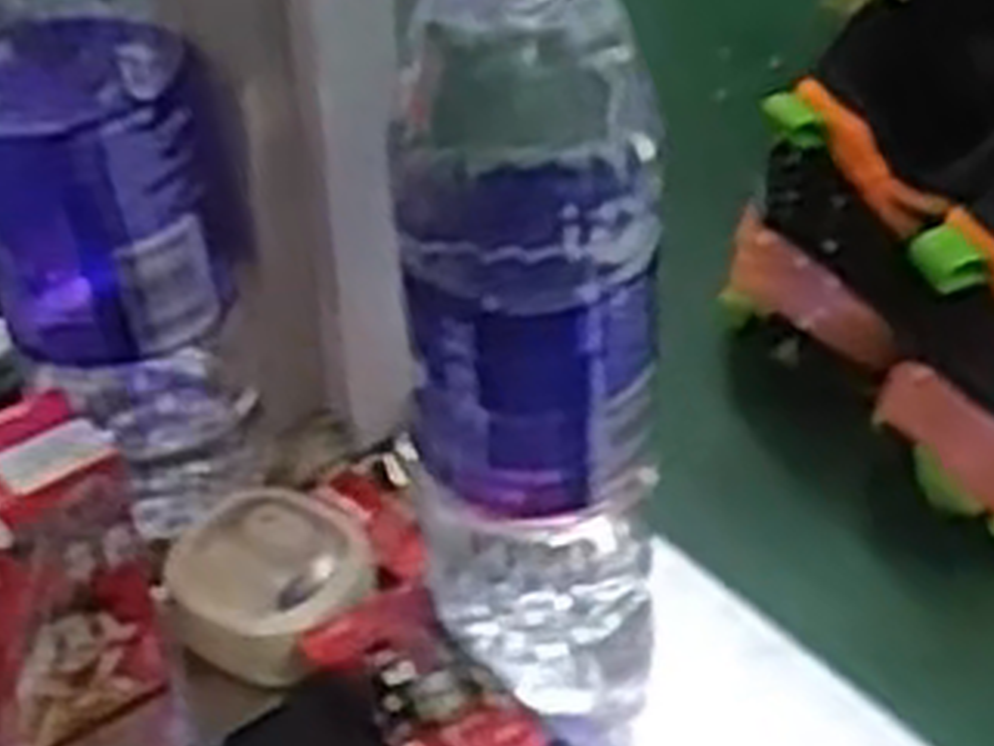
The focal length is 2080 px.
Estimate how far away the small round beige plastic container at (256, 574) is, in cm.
56.9
